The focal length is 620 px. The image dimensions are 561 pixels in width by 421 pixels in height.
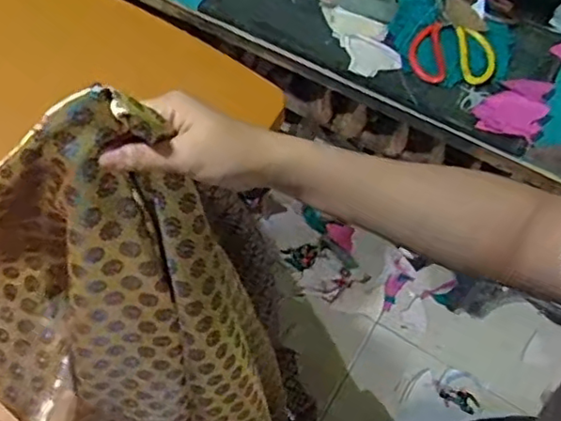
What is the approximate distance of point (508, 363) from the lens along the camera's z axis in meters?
1.313

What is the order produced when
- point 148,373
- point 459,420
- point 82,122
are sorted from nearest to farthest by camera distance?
point 82,122 → point 148,373 → point 459,420

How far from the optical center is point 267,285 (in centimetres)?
135.4

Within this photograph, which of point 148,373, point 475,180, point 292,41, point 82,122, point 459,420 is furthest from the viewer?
point 459,420

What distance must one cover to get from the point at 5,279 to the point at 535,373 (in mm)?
1116

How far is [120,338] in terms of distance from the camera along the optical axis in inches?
19.19

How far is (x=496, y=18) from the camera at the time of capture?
94.0 centimetres

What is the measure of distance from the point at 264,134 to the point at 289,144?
0.018 metres

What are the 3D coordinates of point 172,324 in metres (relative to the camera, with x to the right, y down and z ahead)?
(-0.085, 0.090, 0.482)

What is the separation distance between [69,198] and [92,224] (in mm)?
24

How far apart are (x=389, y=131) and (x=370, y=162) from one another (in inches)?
27.71

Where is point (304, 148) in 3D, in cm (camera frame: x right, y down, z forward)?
(1.6, -4.1, 41.0)

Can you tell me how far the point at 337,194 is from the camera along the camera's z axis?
420 mm

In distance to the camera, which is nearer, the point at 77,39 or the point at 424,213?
the point at 424,213

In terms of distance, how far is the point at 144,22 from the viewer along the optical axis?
0.840 meters

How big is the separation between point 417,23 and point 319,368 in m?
0.727

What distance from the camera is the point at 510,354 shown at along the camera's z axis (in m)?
1.315

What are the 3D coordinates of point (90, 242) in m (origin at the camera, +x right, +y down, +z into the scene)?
(-0.127, 0.022, 0.407)

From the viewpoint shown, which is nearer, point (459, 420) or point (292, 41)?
point (292, 41)

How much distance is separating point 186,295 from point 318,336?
91.5cm

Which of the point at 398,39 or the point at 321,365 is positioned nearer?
the point at 398,39

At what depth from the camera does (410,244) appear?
43.8 centimetres

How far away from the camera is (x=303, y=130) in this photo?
128.1 centimetres
